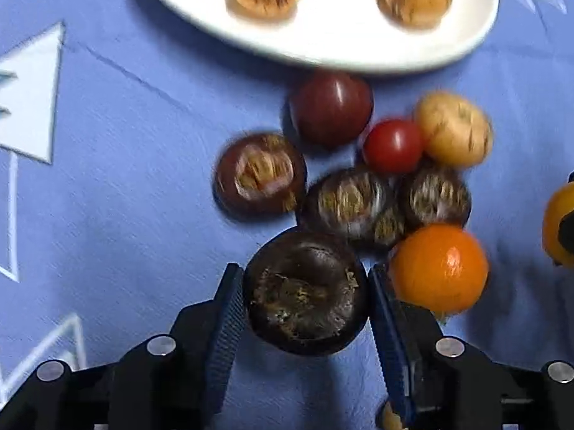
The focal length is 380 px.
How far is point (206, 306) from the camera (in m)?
0.097
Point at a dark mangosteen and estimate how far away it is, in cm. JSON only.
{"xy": [305, 295], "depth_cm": 10.9}
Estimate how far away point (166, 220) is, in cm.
16.8
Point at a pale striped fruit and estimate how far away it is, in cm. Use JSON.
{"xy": [454, 128], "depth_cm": 17.8}
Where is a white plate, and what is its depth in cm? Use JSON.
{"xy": [337, 34], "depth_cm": 21.0}
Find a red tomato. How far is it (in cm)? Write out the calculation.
Pixel: (392, 145)
Edges: (392, 174), (394, 118)
Apparent size = √((394 − 392)² + (174 − 118)²) = 56 px
Actual size ≈ 2.7 cm
Distance = focal length × actual size / apparent size = 380 × 2.7 / 56 = 18.3 cm
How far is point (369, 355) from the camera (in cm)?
16.9
